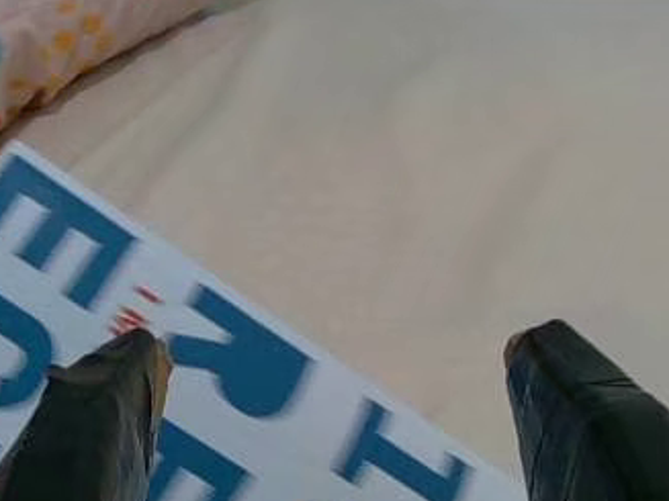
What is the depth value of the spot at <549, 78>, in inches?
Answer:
Approx. 21.4 in.
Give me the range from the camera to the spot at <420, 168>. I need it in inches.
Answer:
Approx. 18.4 in.
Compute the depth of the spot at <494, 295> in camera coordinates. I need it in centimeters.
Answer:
Approx. 37.8 cm.
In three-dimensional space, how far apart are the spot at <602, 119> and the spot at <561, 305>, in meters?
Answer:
Approx. 0.173 m.
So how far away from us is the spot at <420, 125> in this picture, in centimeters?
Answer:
Approx. 50.4 cm.
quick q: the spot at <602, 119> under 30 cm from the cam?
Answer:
No.
